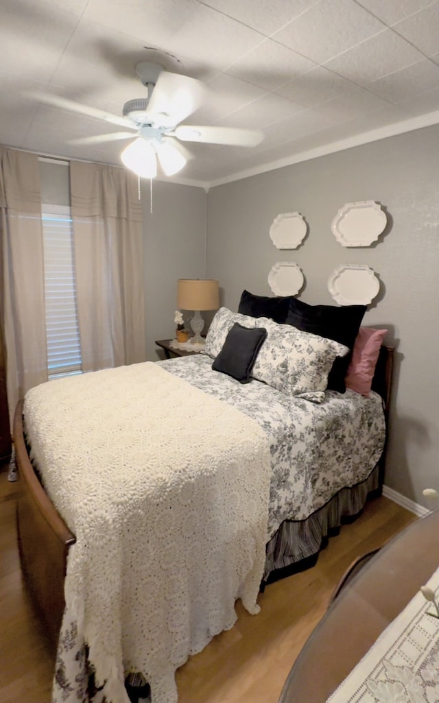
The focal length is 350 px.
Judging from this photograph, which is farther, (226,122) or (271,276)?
(271,276)

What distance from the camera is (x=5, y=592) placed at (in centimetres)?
172

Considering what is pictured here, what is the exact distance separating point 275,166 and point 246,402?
2187mm

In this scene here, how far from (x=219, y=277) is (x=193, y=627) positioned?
3.08 metres

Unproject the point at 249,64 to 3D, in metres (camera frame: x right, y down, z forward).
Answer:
(0.13, -1.25, 1.52)

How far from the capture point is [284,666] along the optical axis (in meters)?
1.43

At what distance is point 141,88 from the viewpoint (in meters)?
1.75

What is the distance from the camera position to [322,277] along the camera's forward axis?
107 inches

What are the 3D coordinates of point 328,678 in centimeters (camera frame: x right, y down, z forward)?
(23, 68, 73)

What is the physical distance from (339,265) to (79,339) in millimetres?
2337

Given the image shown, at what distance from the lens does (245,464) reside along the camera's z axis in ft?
4.87

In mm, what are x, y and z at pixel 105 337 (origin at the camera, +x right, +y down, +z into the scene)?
(-1097, -138, 3348)

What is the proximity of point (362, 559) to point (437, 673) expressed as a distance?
16.2 inches

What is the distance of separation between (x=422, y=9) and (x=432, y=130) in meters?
1.00

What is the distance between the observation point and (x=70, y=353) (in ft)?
10.6

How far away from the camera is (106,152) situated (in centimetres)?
281

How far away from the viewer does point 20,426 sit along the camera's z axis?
1753mm

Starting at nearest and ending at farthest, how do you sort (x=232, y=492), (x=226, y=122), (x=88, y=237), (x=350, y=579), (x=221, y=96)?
(x=350, y=579) < (x=232, y=492) < (x=221, y=96) < (x=226, y=122) < (x=88, y=237)

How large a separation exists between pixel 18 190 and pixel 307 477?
2938 mm

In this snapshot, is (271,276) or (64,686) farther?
(271,276)

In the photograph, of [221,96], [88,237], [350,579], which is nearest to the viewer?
[350,579]

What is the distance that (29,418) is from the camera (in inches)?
68.2

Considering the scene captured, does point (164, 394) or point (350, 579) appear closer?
point (350, 579)
